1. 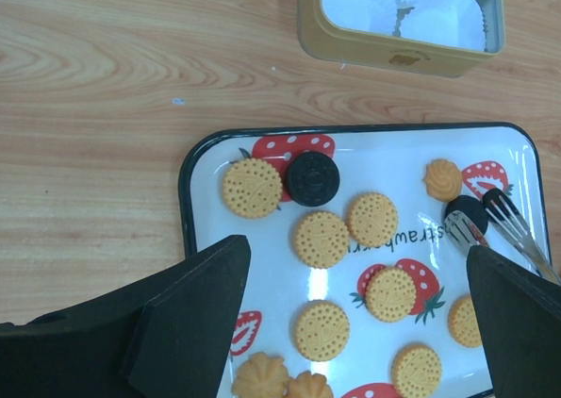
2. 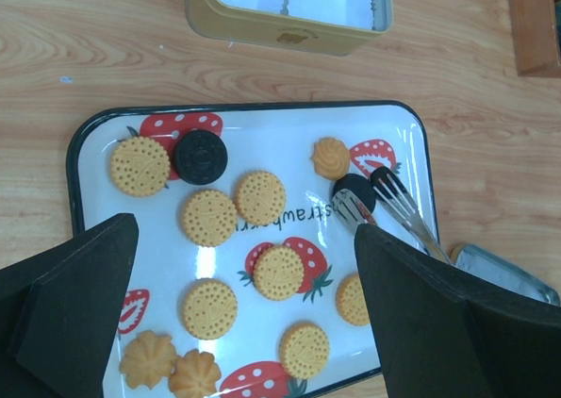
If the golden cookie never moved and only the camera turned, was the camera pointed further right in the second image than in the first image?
yes
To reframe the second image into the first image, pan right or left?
left
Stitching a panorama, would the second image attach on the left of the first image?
no
